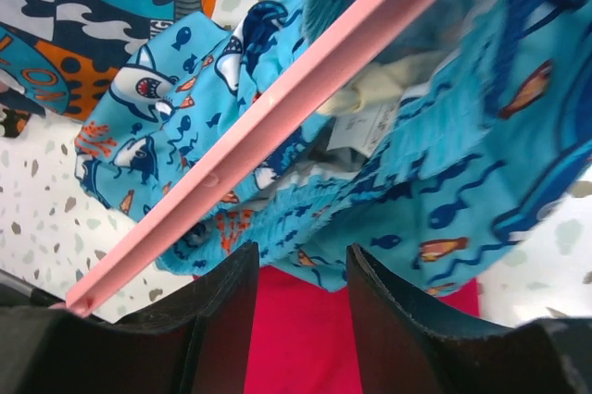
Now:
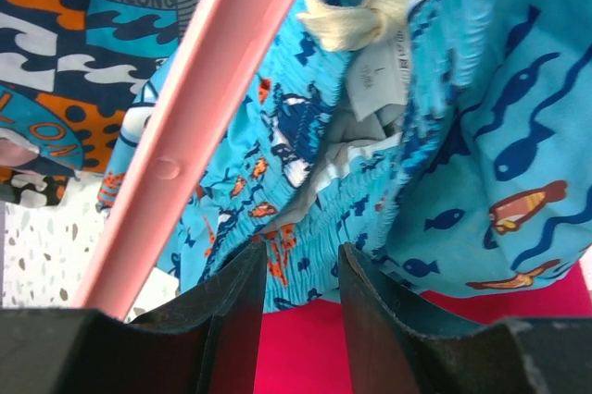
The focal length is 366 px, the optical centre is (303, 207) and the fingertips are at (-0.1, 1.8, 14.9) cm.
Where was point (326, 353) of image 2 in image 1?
[272, 311]
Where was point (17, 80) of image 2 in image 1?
[18, 25]
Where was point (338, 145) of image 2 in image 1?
[308, 162]
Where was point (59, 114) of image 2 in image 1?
[55, 63]
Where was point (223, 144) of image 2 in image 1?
[213, 129]
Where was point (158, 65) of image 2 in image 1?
[153, 26]
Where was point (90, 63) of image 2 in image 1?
[87, 14]
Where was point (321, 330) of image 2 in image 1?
[270, 292]
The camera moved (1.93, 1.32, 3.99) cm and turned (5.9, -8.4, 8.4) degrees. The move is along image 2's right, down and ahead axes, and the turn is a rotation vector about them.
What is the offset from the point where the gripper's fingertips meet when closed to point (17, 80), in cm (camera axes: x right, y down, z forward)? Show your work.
Match in image 1: (18, 25)
Lens distortion: small
Corrected for the turn = (18, 25) rotated by (-5.9, 8.4, -8.4) degrees = (87, 118)
Shift in x = 87 − 17 = 70 px
Pixels from centre = 87 − 303 = -216 px
Depth = (focal length × move right − pixels from centre × move ahead) ÷ shift = (366 × 1.93 − (-216) × 3.99) ÷ 70 = (706.38 − (-861.84)) ÷ 70 = 1568.22 ÷ 70 = 22.4 cm
Right of the camera ≈ -17.8 cm
Down from the camera ≈ -7.9 cm
From the fingertips = (right, down, depth) − fingertips = (-17.8, -7.9, 22.4) − (-0.1, 1.8, 14.9) = (-17.7, -9.7, 7.5) cm
Would closing now pinch that exact spot? no
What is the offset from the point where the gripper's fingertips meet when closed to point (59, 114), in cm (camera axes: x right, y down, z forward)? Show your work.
Match in image 1: (55, 63)
Lens distortion: small
Corrected for the turn = (55, 63) rotated by (-5.9, 8.4, -8.4) degrees = (119, 144)
Shift in x = 119 − 59 = 60 px
Pixels from centre = 119 − 303 = -184 px
Depth = (focal length × move right − pixels from centre × move ahead) ÷ shift = (366 × 1.93 − (-184) × 3.99) ÷ 60 = (706.38 − (-734.16)) ÷ 60 = 1440.54 ÷ 60 = 24.0 cm
Right of the camera ≈ -16.3 cm
Down from the camera ≈ -6.2 cm
From the fingertips = (right, down, depth) − fingertips = (-16.3, -6.2, 24.0) − (-0.1, 1.8, 14.9) = (-16.2, -8.0, 9.1) cm
Would closing now pinch that exact spot? no
